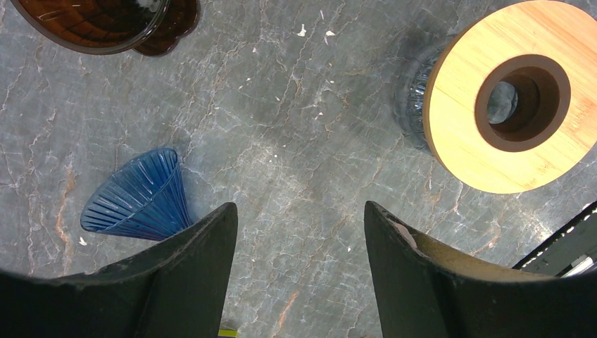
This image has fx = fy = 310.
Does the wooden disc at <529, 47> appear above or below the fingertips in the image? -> Above
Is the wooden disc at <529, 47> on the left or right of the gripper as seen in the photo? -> Right
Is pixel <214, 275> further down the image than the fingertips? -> Yes
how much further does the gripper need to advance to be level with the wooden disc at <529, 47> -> Roughly 3.6 inches
